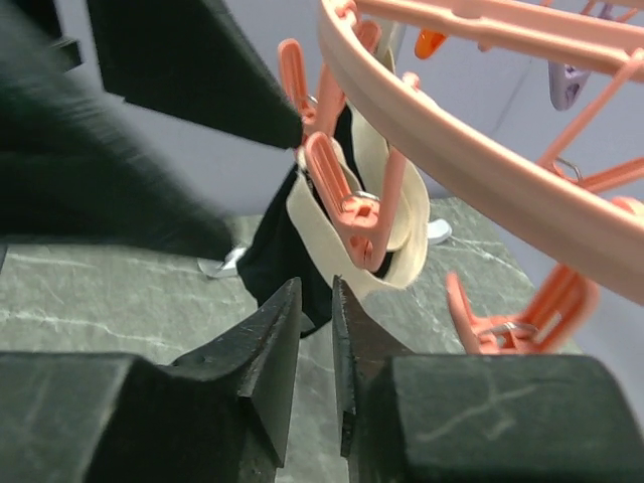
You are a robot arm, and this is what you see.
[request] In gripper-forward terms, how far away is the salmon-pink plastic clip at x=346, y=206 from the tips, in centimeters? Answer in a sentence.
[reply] Along where the gripper points, the separation between its tips and the salmon-pink plastic clip at x=346, y=206 is 2.2 cm.
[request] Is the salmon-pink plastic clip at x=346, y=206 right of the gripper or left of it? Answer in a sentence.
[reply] To line up with the salmon-pink plastic clip at x=346, y=206, the gripper must shift right.
